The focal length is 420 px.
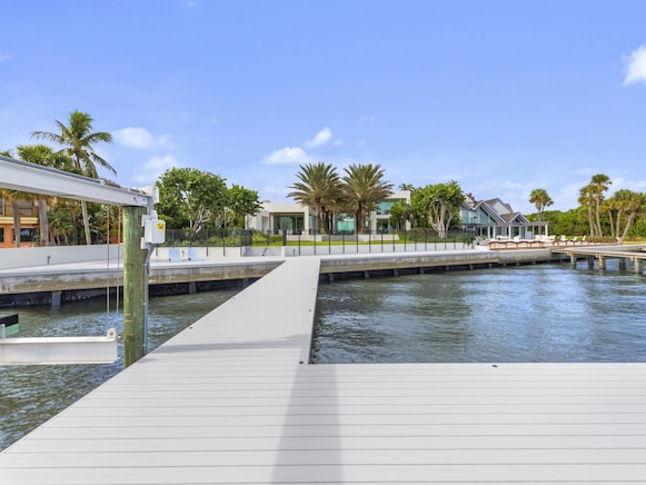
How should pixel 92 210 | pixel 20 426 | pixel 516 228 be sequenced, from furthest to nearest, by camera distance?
pixel 516 228, pixel 92 210, pixel 20 426

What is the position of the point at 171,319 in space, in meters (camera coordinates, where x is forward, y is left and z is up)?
(13.03, 4.76, -2.43)

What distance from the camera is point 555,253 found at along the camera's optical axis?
37618 mm

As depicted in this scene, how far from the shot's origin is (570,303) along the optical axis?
16.0 metres

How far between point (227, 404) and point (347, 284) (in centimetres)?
1896

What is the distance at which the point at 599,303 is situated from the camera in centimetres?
1605

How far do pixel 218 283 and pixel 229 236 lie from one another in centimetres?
691

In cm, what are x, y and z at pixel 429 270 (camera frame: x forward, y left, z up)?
(2915, -744, -198)

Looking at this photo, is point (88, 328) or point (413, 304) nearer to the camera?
point (88, 328)

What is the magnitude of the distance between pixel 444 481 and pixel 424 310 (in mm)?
12159

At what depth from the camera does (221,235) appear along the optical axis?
26.9 meters

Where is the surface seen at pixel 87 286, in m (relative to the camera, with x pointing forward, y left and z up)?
(16.77, 9.59, -1.79)

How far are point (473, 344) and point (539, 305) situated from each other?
23.0 ft

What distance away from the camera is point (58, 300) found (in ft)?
53.2

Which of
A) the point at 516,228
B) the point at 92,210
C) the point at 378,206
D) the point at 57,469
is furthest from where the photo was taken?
the point at 516,228

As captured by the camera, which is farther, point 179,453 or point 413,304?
point 413,304

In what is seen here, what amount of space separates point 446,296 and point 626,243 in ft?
145

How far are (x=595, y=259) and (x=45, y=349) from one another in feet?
138

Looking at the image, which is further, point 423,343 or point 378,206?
point 378,206

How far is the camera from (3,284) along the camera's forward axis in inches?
605

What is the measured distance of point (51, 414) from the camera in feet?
19.8

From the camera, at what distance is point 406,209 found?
53005mm

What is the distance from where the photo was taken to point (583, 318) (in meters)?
13.1
